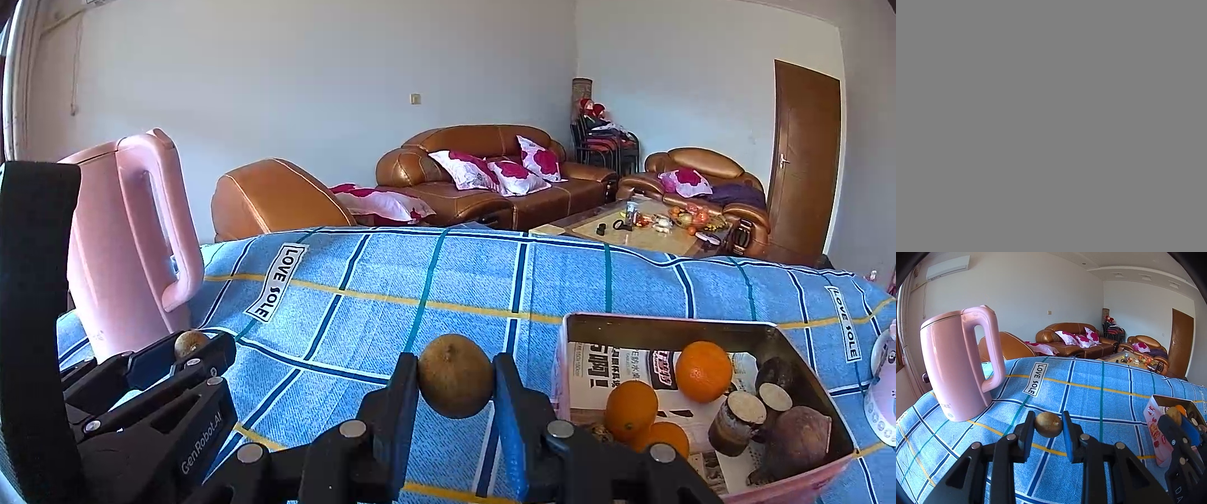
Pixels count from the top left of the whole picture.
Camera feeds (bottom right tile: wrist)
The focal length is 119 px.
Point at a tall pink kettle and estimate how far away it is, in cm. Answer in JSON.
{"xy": [954, 368], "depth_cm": 15.9}
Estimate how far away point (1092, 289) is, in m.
2.71
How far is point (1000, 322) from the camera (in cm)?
180.1
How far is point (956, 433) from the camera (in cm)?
16.7
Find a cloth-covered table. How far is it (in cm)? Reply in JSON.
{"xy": [1090, 391], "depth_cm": 25.1}
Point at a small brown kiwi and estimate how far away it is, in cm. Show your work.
Location: (1048, 426)
Opposite edges: (1048, 411), (1048, 438)
Span in pixels = 438 - 411 = 27 px
Real span ≈ 2.4 cm
Depth = focal length * real span / span in pixels = 119 * 2.4 / 27 = 10.6 cm
